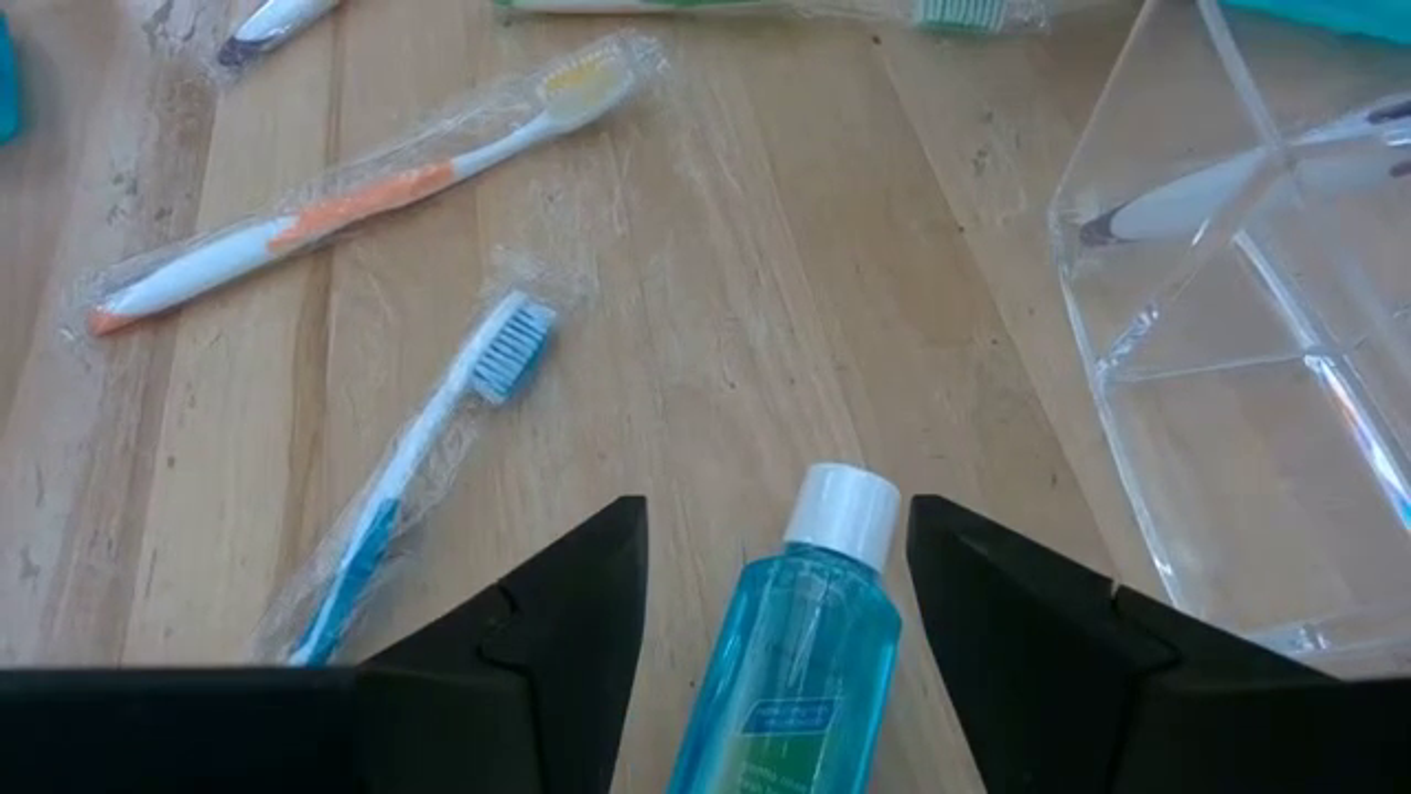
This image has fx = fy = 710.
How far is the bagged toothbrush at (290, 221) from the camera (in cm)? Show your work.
Actual size ≈ 20.9 cm
Edge pixels: (65, 327), (658, 49)
Size in the image = sqrt((658 - 65)^2 + (327 - 49)^2) = 655 px
Depth = focal length * actual size / size in the image = 710 * 20.9 / 655 = 22.7 cm
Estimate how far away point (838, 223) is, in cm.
20.8
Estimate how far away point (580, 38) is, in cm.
25.5
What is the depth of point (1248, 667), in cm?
5.8
